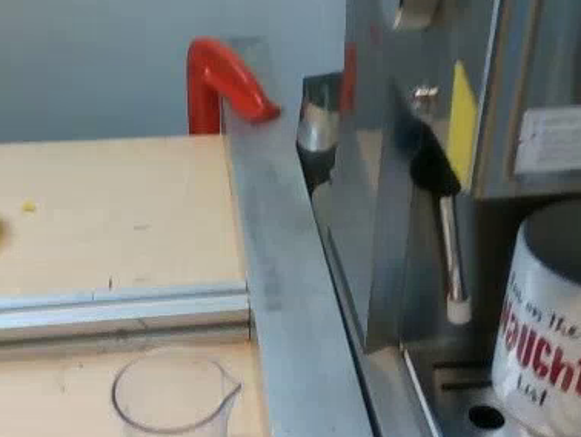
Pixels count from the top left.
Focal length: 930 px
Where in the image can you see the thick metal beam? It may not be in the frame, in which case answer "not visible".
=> column 291, row 351
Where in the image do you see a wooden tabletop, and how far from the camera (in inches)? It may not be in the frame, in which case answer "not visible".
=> column 45, row 399, 21.9 in
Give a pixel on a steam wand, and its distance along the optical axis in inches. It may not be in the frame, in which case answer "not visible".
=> column 452, row 253, 18.8 in
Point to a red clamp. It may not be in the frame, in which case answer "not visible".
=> column 223, row 83
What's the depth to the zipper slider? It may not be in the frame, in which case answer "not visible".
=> not visible
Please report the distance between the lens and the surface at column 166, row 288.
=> 23.6 in
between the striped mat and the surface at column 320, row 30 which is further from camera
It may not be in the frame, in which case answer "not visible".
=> not visible
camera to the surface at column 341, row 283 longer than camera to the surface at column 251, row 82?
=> no
